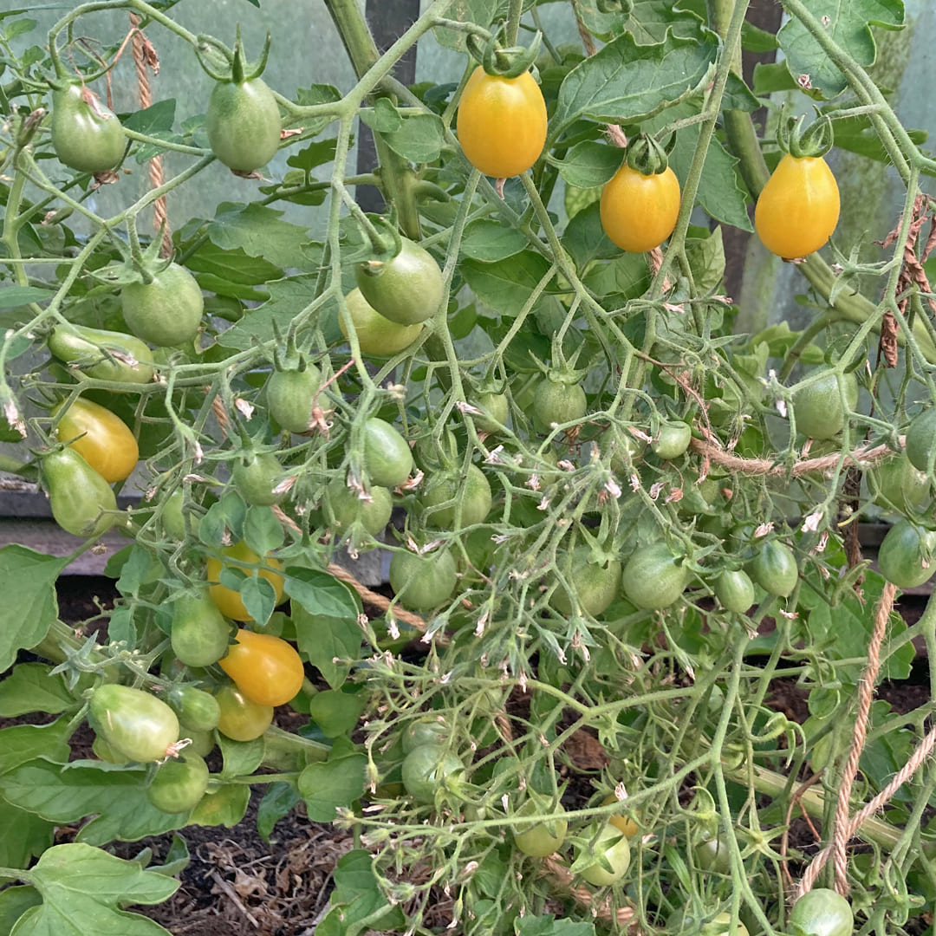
What is the distance between the camera and the orange-yellow tomato @ [502, 123]? I need it in inches. Roughly is fine. -> 17
How far is it from the green tomato @ [102, 354] over to the orange-yellow tomato @ [502, 123]? I need it in inches. Roughly is fine. -> 6
Which sits in front relative to the camera, the tomato calyx @ [503, 55] or the spot at pixel [656, 6]? -> tomato calyx @ [503, 55]
